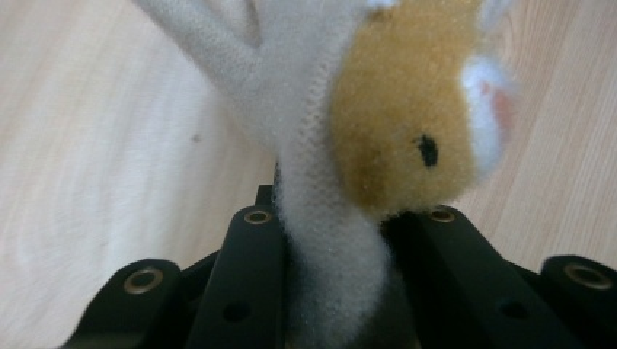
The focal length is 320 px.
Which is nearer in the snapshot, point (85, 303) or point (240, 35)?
point (240, 35)

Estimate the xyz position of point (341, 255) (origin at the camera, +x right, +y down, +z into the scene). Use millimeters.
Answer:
(8, 19, 73)

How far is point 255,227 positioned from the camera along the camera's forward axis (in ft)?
0.246

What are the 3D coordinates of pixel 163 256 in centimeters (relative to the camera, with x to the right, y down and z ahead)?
(-6.5, 3.7, 14.1)

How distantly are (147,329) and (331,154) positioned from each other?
0.154 feet

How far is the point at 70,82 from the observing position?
143 millimetres

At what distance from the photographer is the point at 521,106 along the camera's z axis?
163 mm

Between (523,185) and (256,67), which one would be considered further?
(523,185)

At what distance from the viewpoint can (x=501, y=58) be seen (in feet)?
0.536

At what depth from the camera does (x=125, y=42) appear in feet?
0.482

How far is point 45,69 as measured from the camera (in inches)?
5.61

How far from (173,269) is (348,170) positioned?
4.1cm

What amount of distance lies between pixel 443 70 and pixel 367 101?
0.017 metres

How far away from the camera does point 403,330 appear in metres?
0.075

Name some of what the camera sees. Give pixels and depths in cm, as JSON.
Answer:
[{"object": "plush", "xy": [400, 131], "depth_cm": 6.6}]

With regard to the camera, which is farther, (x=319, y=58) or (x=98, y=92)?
(x=98, y=92)

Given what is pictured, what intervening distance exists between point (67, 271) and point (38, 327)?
2.6cm

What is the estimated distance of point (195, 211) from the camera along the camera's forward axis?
0.472 feet
